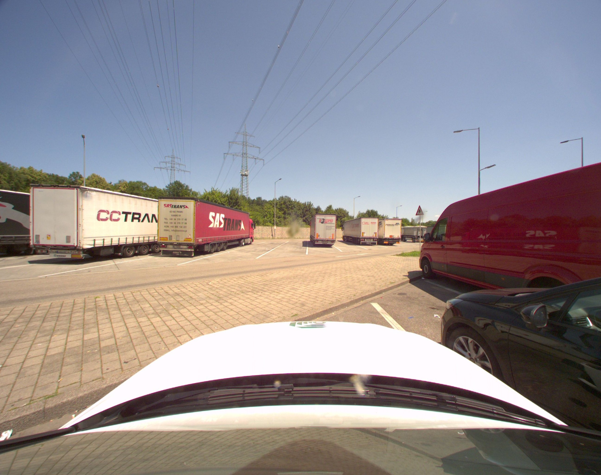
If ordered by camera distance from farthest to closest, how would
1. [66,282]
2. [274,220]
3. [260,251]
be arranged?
[274,220]
[260,251]
[66,282]

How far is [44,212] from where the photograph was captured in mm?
11450

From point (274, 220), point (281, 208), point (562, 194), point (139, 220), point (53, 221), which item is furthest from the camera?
point (281, 208)

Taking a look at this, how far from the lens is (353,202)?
6866 centimetres

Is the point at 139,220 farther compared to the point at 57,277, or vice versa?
the point at 139,220

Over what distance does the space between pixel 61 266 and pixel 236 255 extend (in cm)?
907

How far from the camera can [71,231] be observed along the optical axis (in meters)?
11.4

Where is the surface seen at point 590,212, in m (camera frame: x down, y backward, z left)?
(-0.33, -3.15, -4.00)

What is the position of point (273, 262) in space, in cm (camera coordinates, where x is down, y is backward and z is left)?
(151, -1308, 184)

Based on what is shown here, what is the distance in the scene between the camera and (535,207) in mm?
3955

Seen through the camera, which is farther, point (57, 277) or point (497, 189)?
point (57, 277)

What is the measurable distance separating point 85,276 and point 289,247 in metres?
18.1

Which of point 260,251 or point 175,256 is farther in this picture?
point 260,251

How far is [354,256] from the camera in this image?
1649 centimetres

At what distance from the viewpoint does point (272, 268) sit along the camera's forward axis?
10.5 metres

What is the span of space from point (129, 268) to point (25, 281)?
3.21m

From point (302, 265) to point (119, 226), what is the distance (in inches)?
460

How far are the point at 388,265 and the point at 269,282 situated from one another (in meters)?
6.16

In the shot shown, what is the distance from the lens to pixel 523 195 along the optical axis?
4.24 metres

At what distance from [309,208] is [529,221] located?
2279 inches

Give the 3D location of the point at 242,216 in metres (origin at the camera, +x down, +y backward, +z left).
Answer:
(-2.18, -25.74, 7.07)

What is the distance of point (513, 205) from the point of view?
4439mm

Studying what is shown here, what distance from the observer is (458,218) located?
6.24 metres
